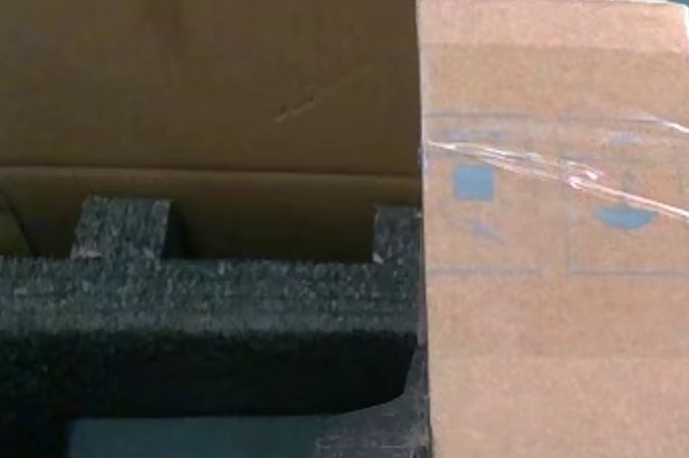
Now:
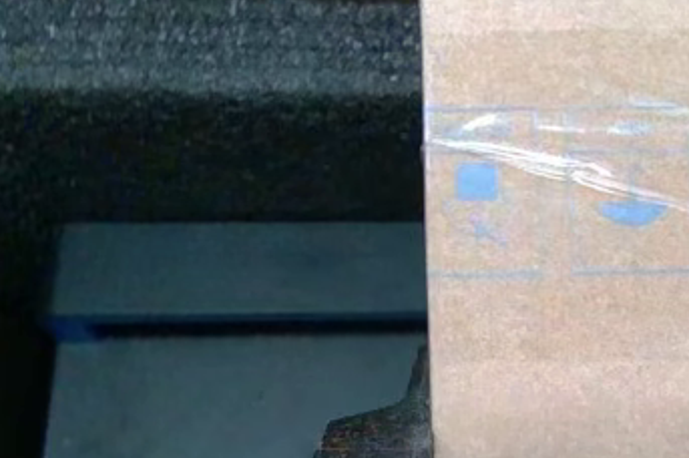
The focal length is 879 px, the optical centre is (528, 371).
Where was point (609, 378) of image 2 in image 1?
moved
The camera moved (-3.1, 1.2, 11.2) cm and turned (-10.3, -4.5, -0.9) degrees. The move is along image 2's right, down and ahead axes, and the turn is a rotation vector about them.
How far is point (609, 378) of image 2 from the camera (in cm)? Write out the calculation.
Same point in image 1: it moved, so can't triangulate
Depth: about 13.4 cm
